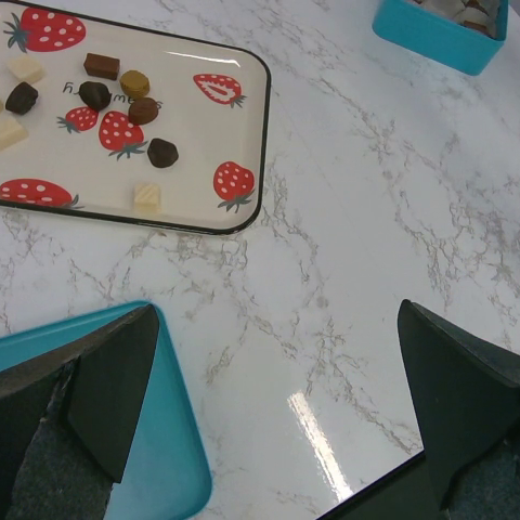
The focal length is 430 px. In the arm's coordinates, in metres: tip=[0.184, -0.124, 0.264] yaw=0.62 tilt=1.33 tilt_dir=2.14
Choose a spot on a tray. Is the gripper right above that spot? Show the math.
Tray: pixel (217, 129)
Where the gripper would land: (219, 404)
Offset right in the image ~ -0.022 m
Offset up in the image ~ 0.302 m
Image right, in the arm's axes = (cos(yaw), sin(yaw)) = (cos(0.62), sin(0.62)) = (0.814, 0.581)
Image up, in the arm's axes = (-sin(yaw), cos(yaw)) = (-0.581, 0.814)
Move = offset right * image right + offset up * image up = -0.022 * (0.814, 0.581) + 0.302 * (-0.581, 0.814) = (-0.193, 0.233) m
New position = tip + move = (0.184, -0.124) + (-0.193, 0.233) = (-0.009, 0.109) m
Length of the move = sqrt((-0.193)**2 + 0.233**2) = 0.303 m
Lined up (within 0.02 m)? 0.303 >= 0.02, so no
